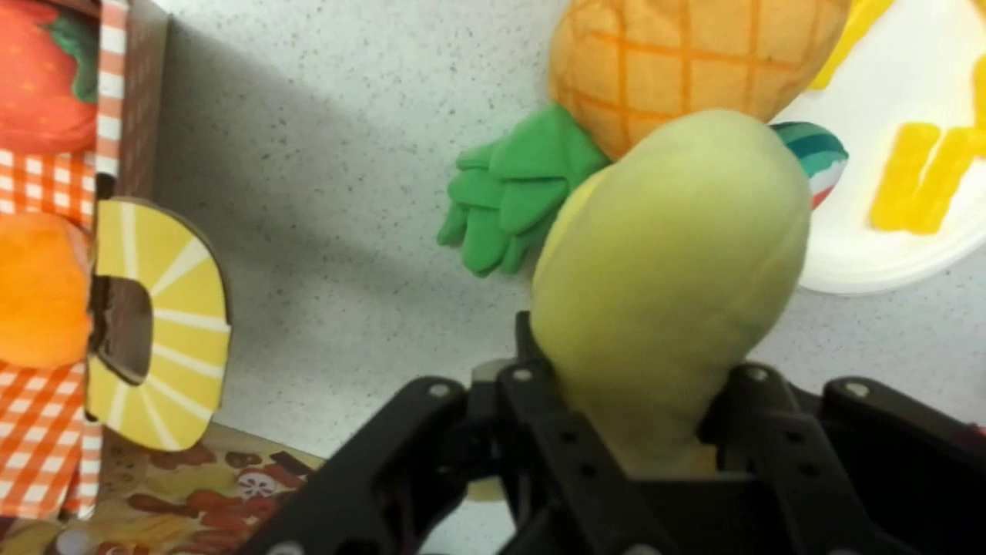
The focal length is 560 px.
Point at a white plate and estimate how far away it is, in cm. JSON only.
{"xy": [902, 82], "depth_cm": 26.0}
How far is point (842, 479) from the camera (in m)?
0.09
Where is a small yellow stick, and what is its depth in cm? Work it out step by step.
Position in the image: (919, 136)
Edge pixels: (884, 229), (923, 123)
Size in the image = √((923 − 884)² + (229 − 123)²) = 113 px
True size ≈ 5.3 cm
Distance from the camera = focal length × true size / size in the image = 560 × 5.3 / 113 = 26.3 cm
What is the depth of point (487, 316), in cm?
29.6
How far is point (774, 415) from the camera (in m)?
0.10
